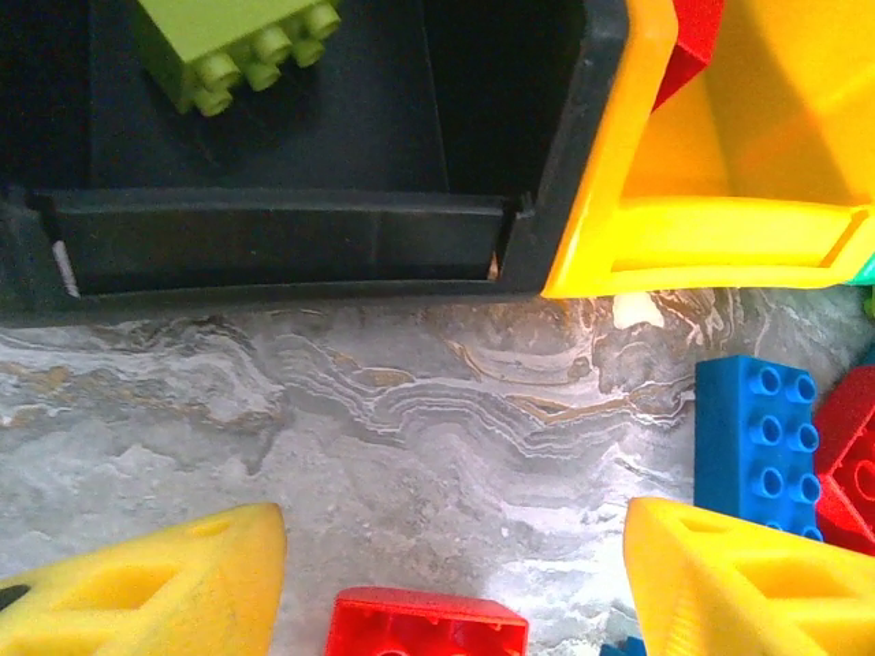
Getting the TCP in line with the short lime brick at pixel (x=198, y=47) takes 5.8cm to the left and 7.7cm up.
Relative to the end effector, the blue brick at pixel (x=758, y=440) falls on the right.
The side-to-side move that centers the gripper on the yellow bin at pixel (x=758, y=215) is 8.8cm to the right.
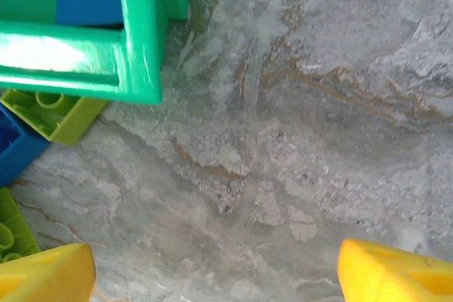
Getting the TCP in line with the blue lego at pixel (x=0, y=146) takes 9.6cm to the left and 1.2cm up.
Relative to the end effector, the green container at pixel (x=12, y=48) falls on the left.
